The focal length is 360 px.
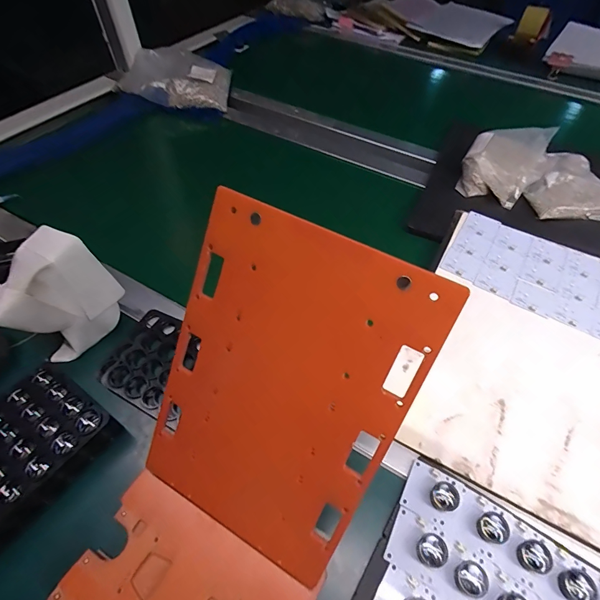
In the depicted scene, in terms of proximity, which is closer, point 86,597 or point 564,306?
point 86,597

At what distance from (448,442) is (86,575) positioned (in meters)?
0.32

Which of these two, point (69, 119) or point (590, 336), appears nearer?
point (590, 336)

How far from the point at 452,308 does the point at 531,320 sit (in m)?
0.32

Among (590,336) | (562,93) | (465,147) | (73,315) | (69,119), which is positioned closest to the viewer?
(73,315)

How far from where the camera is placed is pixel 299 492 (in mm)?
240

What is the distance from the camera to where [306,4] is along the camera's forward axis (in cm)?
104.8

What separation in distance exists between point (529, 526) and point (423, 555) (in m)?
0.10

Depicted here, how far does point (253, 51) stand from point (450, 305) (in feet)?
3.40

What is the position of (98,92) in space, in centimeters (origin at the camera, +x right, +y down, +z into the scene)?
(-41.9, -43.2, 77.3)

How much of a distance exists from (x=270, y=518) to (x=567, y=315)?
0.42 metres

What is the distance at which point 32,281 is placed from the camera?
33.7 cm

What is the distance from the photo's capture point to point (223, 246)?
0.768 feet

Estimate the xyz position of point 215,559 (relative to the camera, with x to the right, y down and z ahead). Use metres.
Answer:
(-0.064, 0.197, 0.268)

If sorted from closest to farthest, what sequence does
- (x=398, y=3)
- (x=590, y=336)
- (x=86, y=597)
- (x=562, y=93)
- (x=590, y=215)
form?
(x=86, y=597), (x=590, y=336), (x=590, y=215), (x=562, y=93), (x=398, y=3)

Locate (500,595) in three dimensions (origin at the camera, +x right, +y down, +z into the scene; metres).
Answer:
(0.158, 0.233, 0.272)

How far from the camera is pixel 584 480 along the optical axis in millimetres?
323

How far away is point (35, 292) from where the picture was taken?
1.119 ft

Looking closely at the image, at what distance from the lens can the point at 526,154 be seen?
1.890ft

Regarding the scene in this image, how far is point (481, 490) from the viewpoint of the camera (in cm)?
32.1

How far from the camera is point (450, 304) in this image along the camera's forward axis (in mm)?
184

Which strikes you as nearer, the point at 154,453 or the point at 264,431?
the point at 264,431

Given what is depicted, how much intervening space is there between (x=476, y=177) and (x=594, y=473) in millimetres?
434
